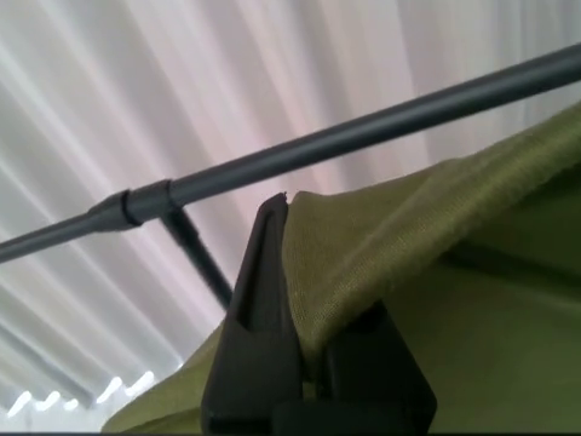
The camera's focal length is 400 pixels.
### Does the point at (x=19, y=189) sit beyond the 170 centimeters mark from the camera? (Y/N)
N

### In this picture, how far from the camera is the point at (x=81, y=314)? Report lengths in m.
About 1.358 meters

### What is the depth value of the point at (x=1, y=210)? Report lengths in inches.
About 43.4 inches

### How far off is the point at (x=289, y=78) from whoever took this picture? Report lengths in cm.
About 88.7 centimeters

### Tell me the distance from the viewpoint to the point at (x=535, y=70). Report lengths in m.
About 0.271 meters

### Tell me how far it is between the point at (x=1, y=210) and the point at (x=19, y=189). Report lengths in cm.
About 11.1 centimeters

